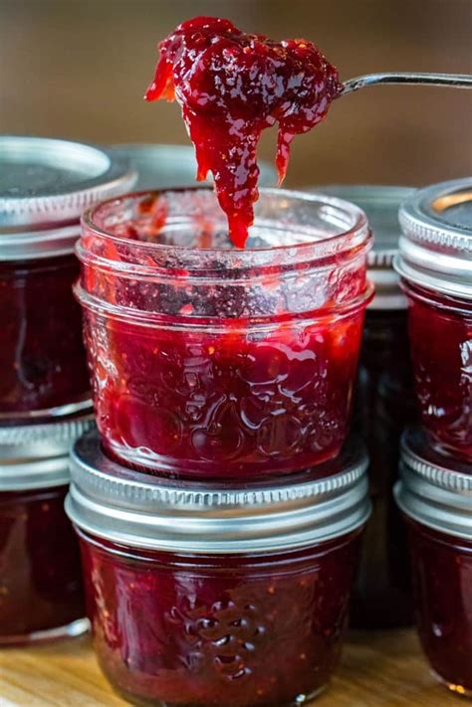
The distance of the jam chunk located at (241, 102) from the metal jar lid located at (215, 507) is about four inches.
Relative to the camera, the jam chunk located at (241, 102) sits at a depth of fifteen inches.
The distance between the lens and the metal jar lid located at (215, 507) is sixteen inches.
